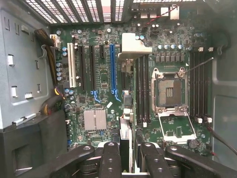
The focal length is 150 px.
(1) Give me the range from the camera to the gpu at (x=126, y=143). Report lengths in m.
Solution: Its depth is about 0.124 m.
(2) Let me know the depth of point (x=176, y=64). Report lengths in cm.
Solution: Around 30.2 cm.
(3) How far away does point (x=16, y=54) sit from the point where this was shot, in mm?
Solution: Roughly 186 mm.
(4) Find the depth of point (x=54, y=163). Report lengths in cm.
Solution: Estimated at 8.2 cm.
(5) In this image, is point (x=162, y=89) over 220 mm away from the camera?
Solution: Yes
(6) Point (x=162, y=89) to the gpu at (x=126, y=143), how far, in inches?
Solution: 8.0 in or so.
